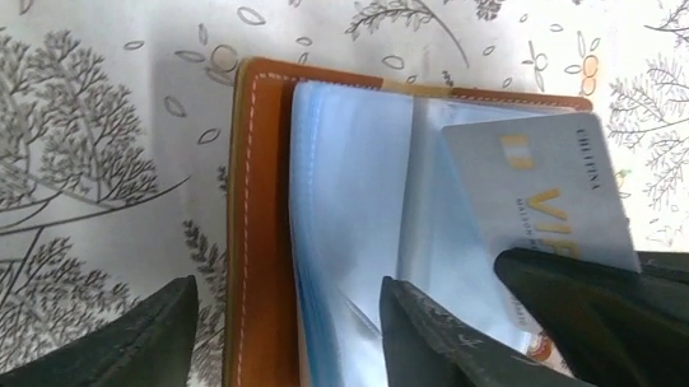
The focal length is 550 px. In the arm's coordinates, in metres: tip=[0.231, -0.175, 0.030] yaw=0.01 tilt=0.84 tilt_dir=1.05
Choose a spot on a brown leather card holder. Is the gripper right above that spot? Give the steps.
Brown leather card holder: pixel (260, 281)
Spot straight below the gripper: (266, 278)
Gap right in the image ≈ -0.002 m
Gap up in the image ≈ -0.001 m
Image right, in the arm's axes = (cos(yaw), sin(yaw)) = (cos(0.01), sin(0.01)) = (1.000, 0.010)
Image up, in the arm's axes = (-sin(yaw), cos(yaw)) = (-0.010, 1.000)
Move = gap right × image right + gap up × image up = -0.002 × (1.000, 0.010) + (-0.001) × (-0.010, 1.000) = (-0.002, -0.001) m
Target = tip + move = (0.231, -0.175) + (-0.002, -0.001) = (0.229, -0.176) m
Distance to move = √((-0.002)² + (-0.001)²) = 0.002 m
Lined up (within 0.02 m)? 0.002 < 0.02, so yes
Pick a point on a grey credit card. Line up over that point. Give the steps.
Grey credit card: pixel (546, 186)
Spot straight below the gripper: (266, 278)
Gap right in the image ≈ 0.071 m
Gap up in the image ≈ 0.027 m
Image right, in the arm's axes = (cos(yaw), sin(yaw)) = (cos(0.01), sin(0.01)) = (1.000, 0.010)
Image up, in the arm's axes = (-sin(yaw), cos(yaw)) = (-0.010, 1.000)
Move = gap right × image right + gap up × image up = 0.071 × (1.000, 0.010) + 0.027 × (-0.010, 1.000) = (0.071, 0.028) m
Target = tip + move = (0.231, -0.175) + (0.071, 0.028) = (0.302, -0.147) m
Distance to move = √(0.071² + 0.028²) = 0.076 m
Lined up already (within 0.02 m)? 0.076 ≥ 0.02, so no
